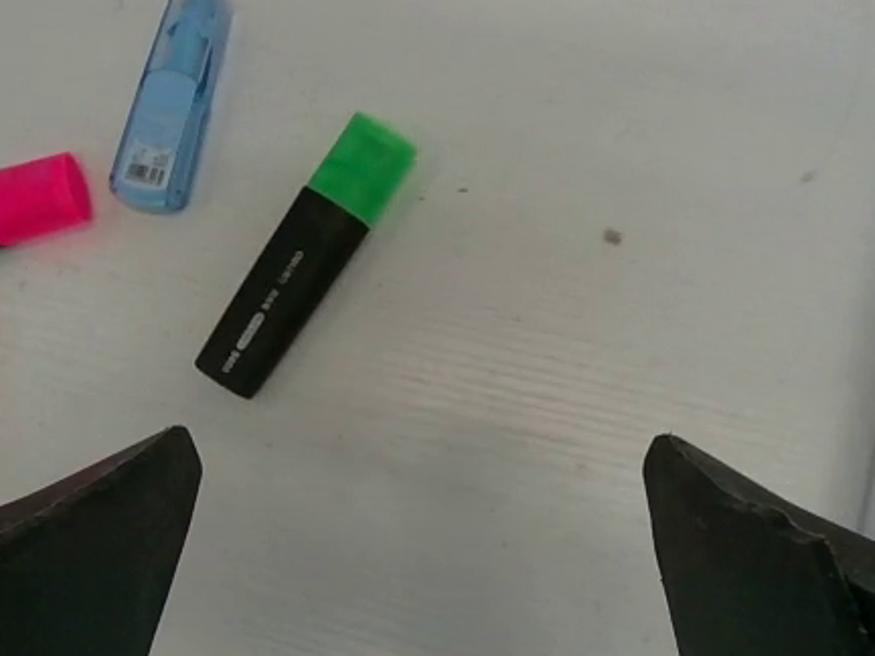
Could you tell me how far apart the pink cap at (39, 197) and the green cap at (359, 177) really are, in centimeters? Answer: 11.1 centimeters
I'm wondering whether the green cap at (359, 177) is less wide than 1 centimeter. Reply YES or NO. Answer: NO
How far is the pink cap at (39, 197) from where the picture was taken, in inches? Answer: 10.7 inches
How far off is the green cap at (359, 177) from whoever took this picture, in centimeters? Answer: 27.0 centimeters
